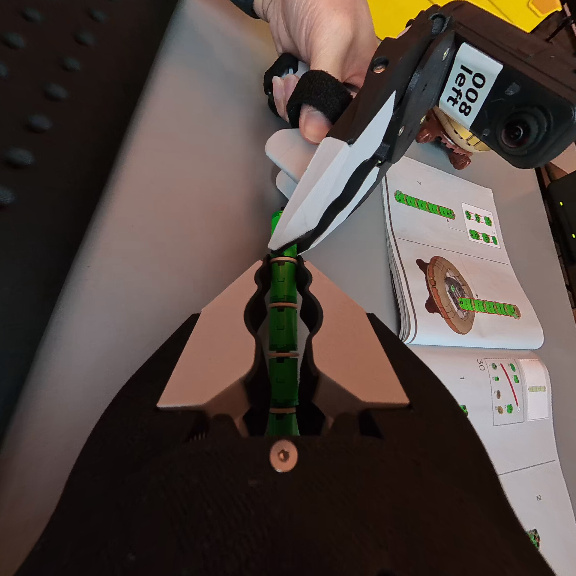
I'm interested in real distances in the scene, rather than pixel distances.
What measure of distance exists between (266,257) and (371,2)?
34.2cm

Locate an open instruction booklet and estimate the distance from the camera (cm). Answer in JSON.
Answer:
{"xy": [452, 265], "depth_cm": 23.1}

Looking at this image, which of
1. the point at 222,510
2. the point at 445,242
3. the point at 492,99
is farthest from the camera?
the point at 445,242

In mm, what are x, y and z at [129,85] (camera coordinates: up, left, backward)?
(126, 98, -150)

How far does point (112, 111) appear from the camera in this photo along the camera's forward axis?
0.459 ft

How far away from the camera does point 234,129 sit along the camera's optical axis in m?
0.184

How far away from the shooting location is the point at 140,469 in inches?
1.91

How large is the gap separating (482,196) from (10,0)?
41.5cm

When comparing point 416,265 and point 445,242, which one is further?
point 445,242

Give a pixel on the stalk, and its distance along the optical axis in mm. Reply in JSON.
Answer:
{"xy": [282, 327], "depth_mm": 135}

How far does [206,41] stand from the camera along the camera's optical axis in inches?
7.70

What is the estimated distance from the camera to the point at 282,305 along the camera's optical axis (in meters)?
0.137

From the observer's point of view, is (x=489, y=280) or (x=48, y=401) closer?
(x=48, y=401)

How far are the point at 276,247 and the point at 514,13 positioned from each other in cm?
37.1

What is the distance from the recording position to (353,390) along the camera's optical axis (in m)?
0.067

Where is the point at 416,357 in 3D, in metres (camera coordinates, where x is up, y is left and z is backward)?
(-0.022, -0.041, -0.077)

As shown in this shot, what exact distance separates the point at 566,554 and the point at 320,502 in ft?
1.058

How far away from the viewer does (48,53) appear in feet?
0.416

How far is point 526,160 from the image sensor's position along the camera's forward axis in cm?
14.2

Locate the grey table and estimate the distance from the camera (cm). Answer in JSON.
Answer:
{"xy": [187, 218], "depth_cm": 15.3}
